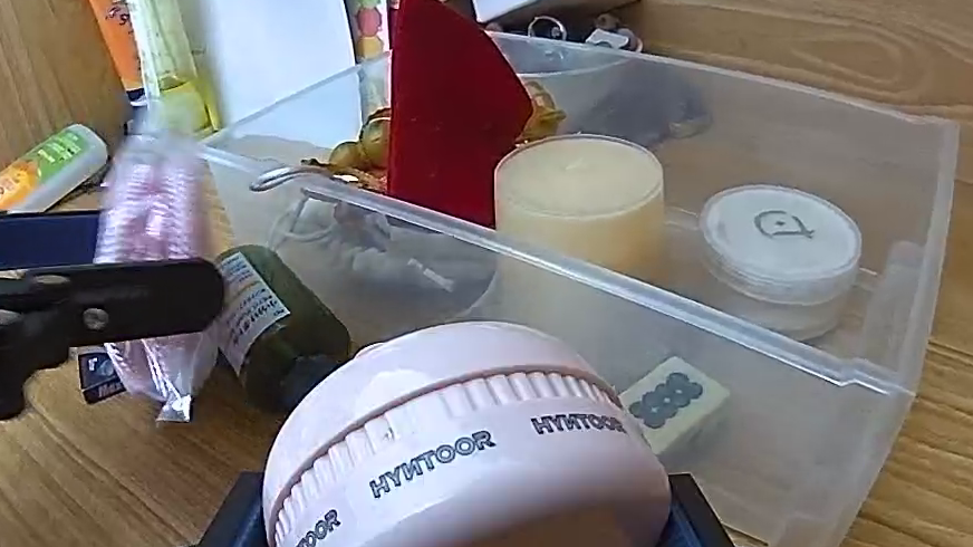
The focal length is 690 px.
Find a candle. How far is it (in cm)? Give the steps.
Location: (579, 195)
Edge pixels: (497, 171), (665, 219)
Apparent size = √((665 - 497)² + (219 - 171)²) = 175 px
Physical size ≈ 5.4 cm
Distance from the camera = focal length × physical size / apparent size = 690 × 5.4 / 175 = 21.3 cm
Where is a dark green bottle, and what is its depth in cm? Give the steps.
Location: (278, 324)
Edge pixels: (226, 360), (307, 286)
Apparent size = √((307 - 226)² + (360 - 286)²) = 110 px
Physical size ≈ 3.6 cm
Distance from the camera = focal length × physical size / apparent size = 690 × 3.6 / 110 = 22.6 cm
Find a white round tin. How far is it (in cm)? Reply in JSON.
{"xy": [780, 240], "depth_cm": 23.2}
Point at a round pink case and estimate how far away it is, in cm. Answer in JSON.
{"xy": [462, 491], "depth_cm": 7.9}
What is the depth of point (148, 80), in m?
0.414
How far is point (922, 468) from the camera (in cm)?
18.5
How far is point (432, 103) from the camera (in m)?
0.216
